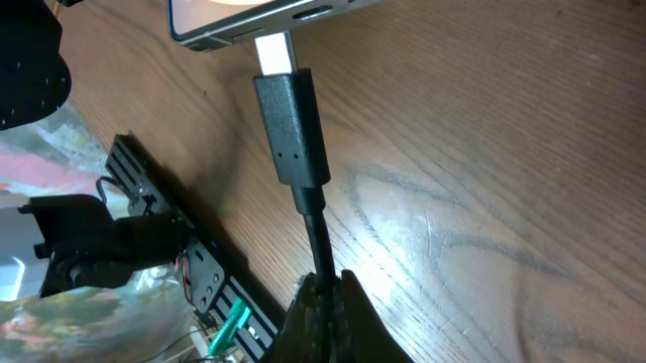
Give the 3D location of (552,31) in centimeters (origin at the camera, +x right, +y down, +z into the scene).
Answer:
(16.1, -10.3, 22.4)

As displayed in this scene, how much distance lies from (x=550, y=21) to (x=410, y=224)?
0.580 ft

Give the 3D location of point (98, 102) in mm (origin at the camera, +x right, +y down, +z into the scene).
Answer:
(-377, -133, 553)

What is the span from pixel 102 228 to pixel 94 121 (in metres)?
0.339

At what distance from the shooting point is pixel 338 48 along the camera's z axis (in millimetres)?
310

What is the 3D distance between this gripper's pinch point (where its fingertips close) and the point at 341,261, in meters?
0.220

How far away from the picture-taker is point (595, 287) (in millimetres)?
212

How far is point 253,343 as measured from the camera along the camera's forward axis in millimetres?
346

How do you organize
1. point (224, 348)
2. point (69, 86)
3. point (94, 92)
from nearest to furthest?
point (69, 86)
point (224, 348)
point (94, 92)

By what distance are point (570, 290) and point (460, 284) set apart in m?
0.070

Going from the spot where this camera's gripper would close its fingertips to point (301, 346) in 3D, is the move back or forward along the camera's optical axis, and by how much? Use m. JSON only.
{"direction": "back", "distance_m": 0.034}

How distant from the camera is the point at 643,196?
20.1 cm

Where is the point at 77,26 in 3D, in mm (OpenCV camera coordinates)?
(-444, -281, 593)

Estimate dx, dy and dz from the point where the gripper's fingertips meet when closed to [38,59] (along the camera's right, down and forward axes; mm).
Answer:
(-139, -95, 66)

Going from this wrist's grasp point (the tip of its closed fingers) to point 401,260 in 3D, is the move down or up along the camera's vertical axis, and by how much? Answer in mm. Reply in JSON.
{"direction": "down", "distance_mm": 34}

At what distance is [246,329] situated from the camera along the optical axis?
35.2 centimetres

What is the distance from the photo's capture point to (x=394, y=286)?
28.3 centimetres

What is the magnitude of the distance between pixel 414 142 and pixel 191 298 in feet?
1.005

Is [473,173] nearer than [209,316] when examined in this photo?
Yes

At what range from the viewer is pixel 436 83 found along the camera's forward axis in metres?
0.264

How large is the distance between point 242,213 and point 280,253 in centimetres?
6.8

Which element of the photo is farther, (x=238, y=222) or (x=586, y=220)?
(x=238, y=222)

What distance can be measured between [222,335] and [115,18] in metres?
0.513

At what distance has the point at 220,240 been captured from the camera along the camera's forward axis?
1.300 feet

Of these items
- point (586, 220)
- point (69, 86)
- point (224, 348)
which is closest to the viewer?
point (69, 86)

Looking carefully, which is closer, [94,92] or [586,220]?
[586,220]

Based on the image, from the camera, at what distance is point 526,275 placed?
9.14 inches
